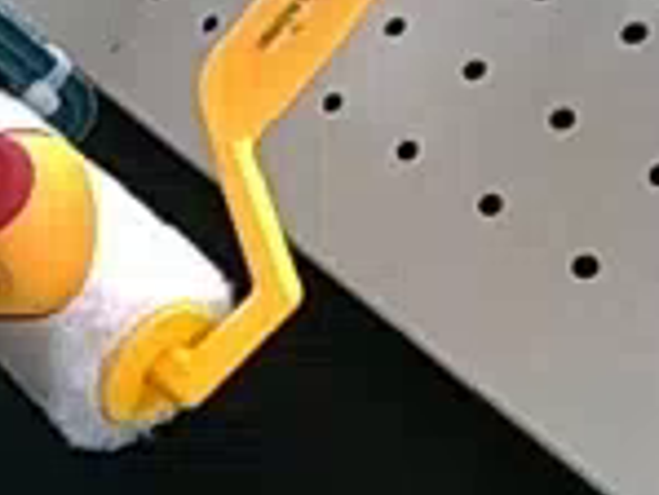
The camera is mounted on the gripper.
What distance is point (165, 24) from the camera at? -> Approximately 32.8 cm
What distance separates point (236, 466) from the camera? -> Approximately 27.9 cm
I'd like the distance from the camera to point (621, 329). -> Approximately 24.4 cm
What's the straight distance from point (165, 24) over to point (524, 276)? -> Approximately 15.3 cm
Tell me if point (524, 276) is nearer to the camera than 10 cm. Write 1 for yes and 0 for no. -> 0
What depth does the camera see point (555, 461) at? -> Approximately 24.9 cm
